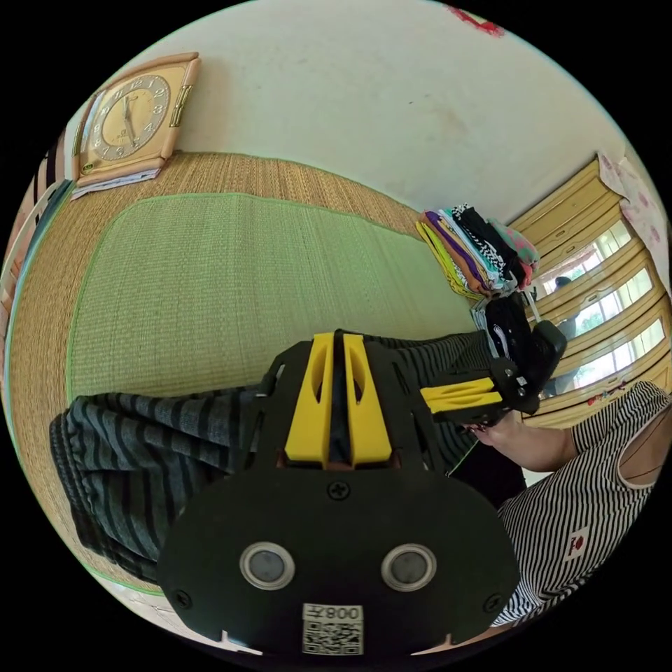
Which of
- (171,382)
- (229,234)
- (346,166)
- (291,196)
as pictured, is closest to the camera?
(171,382)

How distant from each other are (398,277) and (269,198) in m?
0.417

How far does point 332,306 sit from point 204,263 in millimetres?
257

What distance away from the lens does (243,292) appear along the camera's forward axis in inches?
11.98

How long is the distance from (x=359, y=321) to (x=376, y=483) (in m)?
0.375

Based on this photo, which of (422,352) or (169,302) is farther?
(422,352)

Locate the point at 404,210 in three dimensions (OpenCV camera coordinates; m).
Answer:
(0.324, -0.637, 0.795)

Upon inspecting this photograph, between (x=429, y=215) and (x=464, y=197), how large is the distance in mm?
422

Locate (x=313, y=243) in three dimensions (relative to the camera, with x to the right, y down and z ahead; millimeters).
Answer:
(-54, -226, 419)

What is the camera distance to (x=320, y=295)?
1.260 ft

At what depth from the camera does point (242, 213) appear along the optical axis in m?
0.347

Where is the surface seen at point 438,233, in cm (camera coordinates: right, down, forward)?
(45.5, -48.8, 73.7)

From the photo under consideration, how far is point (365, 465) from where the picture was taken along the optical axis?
6.2 cm

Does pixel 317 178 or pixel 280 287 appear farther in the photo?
pixel 317 178

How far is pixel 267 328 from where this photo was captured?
12.12 inches

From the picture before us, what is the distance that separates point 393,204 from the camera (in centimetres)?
75.3

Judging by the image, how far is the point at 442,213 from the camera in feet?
2.310

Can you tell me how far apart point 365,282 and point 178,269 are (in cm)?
40.1

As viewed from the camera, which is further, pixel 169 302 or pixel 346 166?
pixel 346 166

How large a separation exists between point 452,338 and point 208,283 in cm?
61.0

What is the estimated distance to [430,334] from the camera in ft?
1.751

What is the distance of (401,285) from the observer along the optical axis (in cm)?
54.0

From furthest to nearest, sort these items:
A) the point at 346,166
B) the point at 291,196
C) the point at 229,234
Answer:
1. the point at 346,166
2. the point at 291,196
3. the point at 229,234
